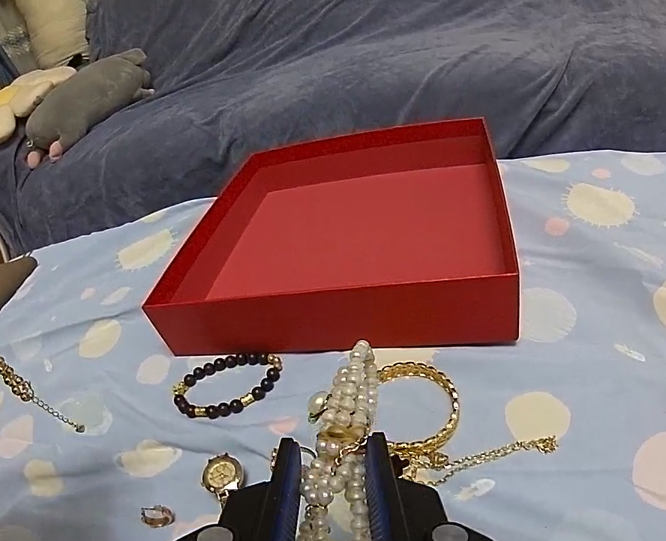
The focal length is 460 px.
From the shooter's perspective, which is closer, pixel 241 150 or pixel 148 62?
pixel 241 150

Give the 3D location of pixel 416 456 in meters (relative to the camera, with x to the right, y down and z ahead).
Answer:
(0.042, 0.091, 0.212)

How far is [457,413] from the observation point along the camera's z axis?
222 mm

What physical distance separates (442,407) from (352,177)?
11.40 inches

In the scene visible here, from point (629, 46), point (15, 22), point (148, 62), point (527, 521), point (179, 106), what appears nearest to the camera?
point (527, 521)

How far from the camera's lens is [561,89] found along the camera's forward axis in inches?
29.24

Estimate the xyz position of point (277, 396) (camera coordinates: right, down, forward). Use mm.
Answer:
(-33, 74, 266)

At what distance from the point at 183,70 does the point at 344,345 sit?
129.5 cm

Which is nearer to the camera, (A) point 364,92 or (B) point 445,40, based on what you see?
(A) point 364,92

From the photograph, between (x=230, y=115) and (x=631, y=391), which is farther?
(x=230, y=115)

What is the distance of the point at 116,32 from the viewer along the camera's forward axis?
1.380 m

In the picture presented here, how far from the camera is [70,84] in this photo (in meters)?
1.105

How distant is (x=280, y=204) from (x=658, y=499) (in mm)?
408

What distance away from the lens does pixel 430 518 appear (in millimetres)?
76

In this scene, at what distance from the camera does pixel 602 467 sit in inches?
6.95

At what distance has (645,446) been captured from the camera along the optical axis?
17.7 cm

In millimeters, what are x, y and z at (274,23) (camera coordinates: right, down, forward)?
(-157, -691, 1147)

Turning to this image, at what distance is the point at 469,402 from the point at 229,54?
1274 mm

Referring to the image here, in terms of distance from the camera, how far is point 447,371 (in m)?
0.249

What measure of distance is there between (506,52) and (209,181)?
26.16 inches

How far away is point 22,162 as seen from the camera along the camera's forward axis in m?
1.098

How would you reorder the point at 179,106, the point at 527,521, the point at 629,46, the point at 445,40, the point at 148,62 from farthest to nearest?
the point at 148,62 > the point at 179,106 > the point at 445,40 > the point at 629,46 > the point at 527,521

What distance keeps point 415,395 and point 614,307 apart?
141 mm
